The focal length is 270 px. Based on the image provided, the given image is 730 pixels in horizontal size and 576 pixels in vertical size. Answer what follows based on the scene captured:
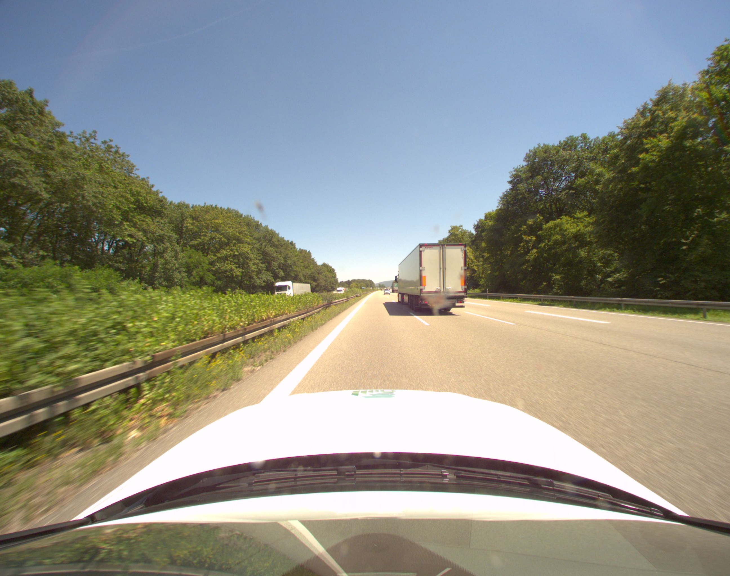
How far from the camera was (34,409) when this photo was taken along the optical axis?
2.36 m

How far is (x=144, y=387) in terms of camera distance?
132 inches

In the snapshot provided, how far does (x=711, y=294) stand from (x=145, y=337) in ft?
91.4

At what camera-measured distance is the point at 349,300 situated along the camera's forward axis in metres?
29.5

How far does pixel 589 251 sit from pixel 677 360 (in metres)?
28.0

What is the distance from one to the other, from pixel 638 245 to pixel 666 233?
1612 millimetres

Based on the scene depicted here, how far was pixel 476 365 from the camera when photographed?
531 centimetres

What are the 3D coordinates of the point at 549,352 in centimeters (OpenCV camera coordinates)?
(413, 150, 631)

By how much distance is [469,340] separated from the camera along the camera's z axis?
26.2 ft

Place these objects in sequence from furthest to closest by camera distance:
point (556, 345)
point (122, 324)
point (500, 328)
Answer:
point (500, 328) → point (556, 345) → point (122, 324)

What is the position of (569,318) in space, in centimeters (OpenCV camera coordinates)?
(931, 150, 1274)

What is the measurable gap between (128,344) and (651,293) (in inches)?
1105

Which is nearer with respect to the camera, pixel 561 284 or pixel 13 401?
pixel 13 401

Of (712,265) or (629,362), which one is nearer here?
(629,362)

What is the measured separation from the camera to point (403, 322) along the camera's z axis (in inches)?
481

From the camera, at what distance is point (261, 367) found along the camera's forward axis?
5.36 meters

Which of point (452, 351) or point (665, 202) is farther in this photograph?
point (665, 202)

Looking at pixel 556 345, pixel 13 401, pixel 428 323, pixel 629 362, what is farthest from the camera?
pixel 428 323

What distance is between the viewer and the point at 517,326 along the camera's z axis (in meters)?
10.5

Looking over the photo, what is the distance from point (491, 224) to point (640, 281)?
30428mm

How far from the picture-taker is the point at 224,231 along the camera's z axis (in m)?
53.0

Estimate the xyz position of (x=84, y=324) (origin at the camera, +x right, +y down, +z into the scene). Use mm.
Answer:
(-3260, 429, 3119)

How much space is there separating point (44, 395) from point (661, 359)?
938cm
